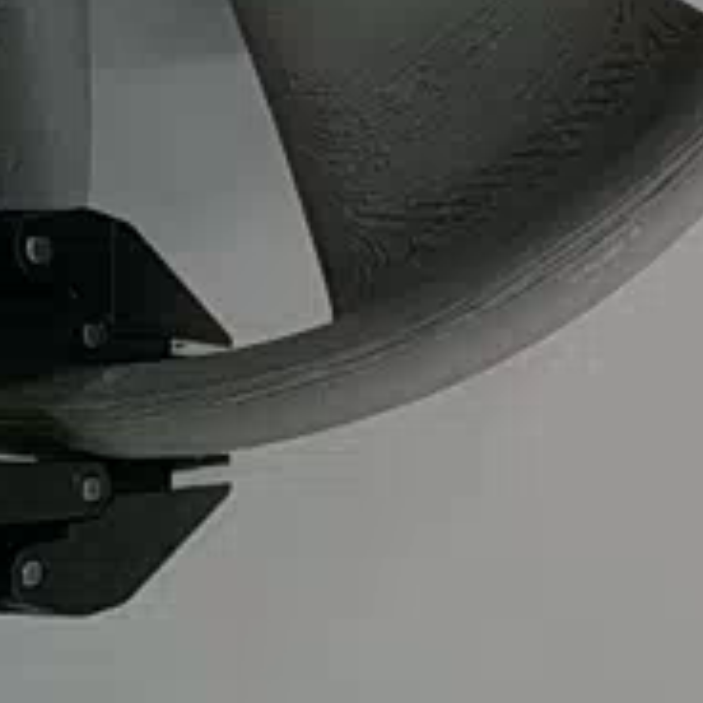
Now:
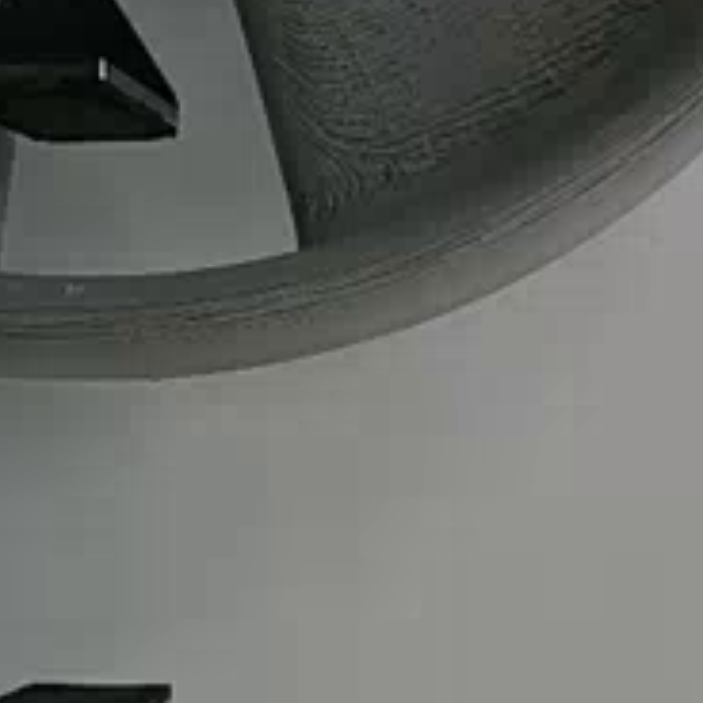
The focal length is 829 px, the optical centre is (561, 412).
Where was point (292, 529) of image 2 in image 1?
[290, 548]
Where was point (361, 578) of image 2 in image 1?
[344, 592]
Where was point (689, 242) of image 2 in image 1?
[629, 330]
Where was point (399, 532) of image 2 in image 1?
[378, 556]
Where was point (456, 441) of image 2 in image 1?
[429, 483]
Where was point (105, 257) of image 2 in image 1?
hidden
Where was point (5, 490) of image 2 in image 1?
hidden
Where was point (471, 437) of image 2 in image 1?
[442, 480]
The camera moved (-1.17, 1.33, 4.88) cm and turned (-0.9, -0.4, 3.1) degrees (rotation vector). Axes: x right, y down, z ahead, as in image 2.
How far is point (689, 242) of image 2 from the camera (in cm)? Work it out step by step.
In image 1: (629, 330)
Lens distortion: small
With the camera's turn undone = (629, 330) rotated by (0.9, 0.4, -3.1) degrees = (630, 313)
Shift in y = 313 - 242 = 71 px
Pixels from centre = 313 - 412 = -99 px
Depth = (focal length × move down - pixels from centre × move ahead) / shift = (829 × 1.33 - (-99) × 4.88) / 71 = (1102.57 - (-483.12)) / 71 = 1585.69 / 71 = 22.3 cm
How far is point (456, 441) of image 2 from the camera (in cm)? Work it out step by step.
In image 1: (429, 483)
Lens distortion: small
With the camera's turn undone = (429, 483) rotated by (0.9, 0.4, -3.1) degrees = (439, 477)
Shift in y = 477 - 441 = 36 px
Pixels from centre = 477 - 412 = 65 px
Depth = (focal length × move down - pixels from centre × move ahead) / shift = (829 × 1.33 - 65 × 4.88) / 36 = (1102.57 - 317.2) / 36 = 785.37 / 36 = 21.8 cm
